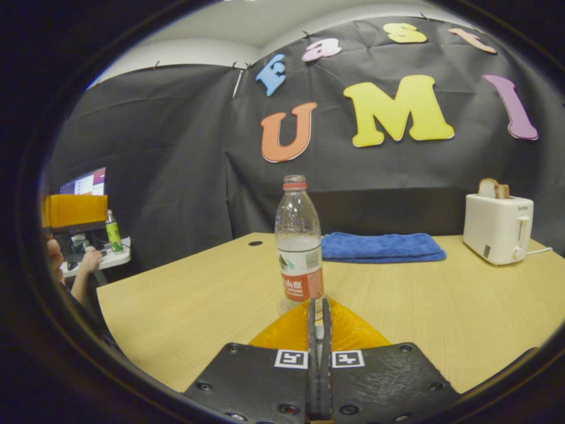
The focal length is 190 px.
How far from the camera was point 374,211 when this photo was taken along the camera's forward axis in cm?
57.2

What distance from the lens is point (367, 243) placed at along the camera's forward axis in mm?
503

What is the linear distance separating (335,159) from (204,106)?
915 millimetres

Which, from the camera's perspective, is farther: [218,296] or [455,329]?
[218,296]

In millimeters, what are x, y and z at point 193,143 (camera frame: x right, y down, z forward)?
(-524, -449, 979)

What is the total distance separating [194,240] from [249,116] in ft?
2.704

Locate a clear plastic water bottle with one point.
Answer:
[298, 247]

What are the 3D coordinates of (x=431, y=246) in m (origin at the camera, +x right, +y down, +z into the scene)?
(0.361, 0.089, 0.367)

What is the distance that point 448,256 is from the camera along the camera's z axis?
323mm

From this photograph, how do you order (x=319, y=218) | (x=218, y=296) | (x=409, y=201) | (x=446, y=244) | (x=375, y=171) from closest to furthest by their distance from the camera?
(x=218, y=296), (x=446, y=244), (x=409, y=201), (x=375, y=171), (x=319, y=218)

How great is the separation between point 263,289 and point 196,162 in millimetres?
904

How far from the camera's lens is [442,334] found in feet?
0.401

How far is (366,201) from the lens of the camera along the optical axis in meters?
0.582

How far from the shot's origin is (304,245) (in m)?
0.242

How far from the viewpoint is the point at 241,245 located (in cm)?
77.1

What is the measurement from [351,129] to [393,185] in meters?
0.266

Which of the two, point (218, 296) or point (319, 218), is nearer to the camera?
point (218, 296)

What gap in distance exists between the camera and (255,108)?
2.993ft

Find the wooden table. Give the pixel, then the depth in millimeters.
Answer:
[425,305], 195 millimeters
